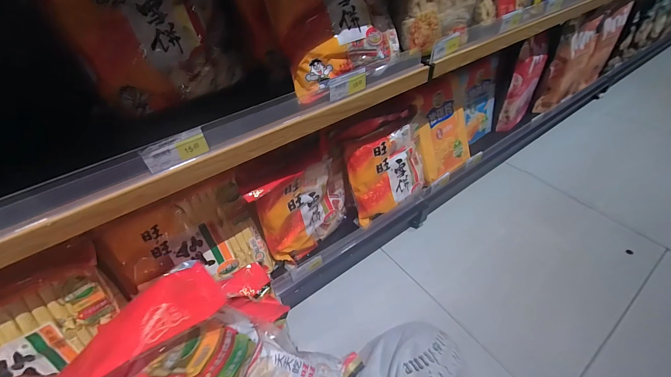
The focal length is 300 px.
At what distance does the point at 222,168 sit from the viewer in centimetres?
44.4

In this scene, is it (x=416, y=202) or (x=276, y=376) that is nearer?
(x=276, y=376)

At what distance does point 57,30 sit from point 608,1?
59.84 inches

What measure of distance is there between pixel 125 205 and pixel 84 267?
0.157 metres

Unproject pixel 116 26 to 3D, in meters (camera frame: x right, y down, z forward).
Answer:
(-0.316, -0.234, 0.436)

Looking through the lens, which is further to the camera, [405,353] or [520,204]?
[520,204]

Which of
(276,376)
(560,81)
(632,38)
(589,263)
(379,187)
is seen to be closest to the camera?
(276,376)

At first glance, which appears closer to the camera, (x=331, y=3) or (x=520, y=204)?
(x=331, y=3)

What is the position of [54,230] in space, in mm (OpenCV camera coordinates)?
(-326, 48, 351)

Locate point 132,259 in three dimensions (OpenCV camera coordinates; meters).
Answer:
(-0.355, 0.124, 0.529)

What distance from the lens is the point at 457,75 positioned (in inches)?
32.39

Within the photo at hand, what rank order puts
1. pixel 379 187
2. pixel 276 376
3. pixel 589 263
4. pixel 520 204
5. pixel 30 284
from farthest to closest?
pixel 520 204, pixel 589 263, pixel 379 187, pixel 30 284, pixel 276 376

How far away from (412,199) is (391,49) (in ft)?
1.230

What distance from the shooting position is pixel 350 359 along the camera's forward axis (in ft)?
1.234

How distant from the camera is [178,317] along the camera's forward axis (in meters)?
0.203

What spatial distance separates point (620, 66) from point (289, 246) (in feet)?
5.658

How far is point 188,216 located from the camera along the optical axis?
56.5 cm

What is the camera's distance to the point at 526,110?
3.751 feet

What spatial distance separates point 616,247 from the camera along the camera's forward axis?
0.818 metres

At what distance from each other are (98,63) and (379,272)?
0.706 m

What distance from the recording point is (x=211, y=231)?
591 mm

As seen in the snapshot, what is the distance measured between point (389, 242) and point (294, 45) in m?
0.562

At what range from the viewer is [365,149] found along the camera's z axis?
67.0cm
